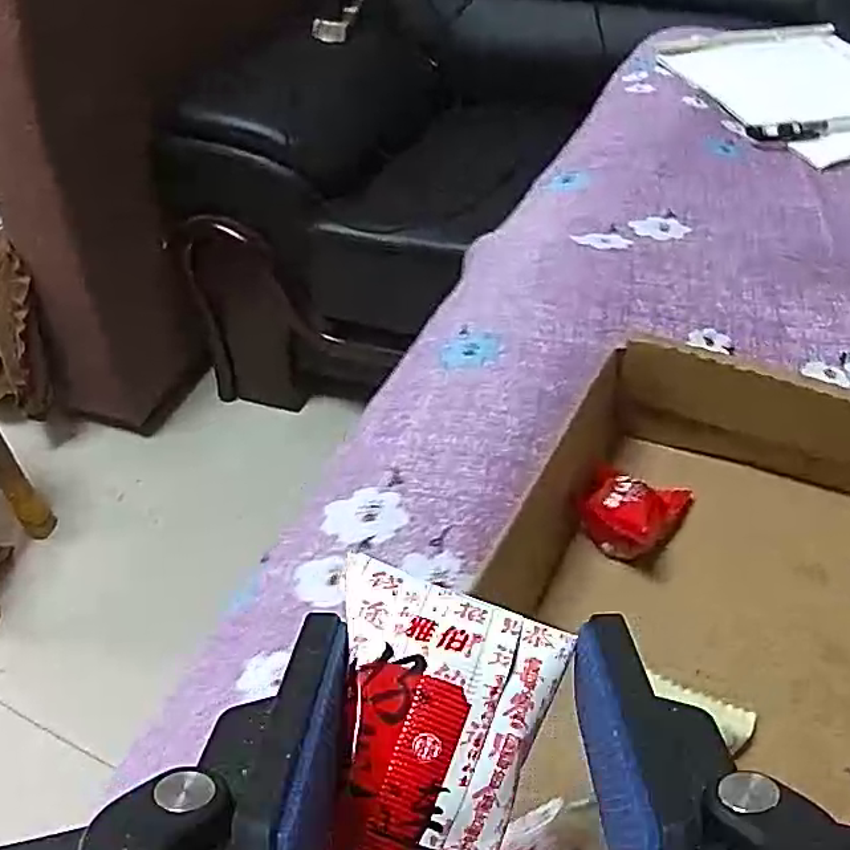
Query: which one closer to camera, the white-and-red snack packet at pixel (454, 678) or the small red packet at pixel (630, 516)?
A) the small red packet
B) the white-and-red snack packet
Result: B)
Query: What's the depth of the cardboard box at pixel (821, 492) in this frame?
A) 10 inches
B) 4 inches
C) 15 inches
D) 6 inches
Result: A)
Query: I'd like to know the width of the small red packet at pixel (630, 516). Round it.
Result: 1 inch.
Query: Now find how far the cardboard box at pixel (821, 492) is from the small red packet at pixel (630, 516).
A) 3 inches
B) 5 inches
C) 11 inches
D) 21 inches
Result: A)
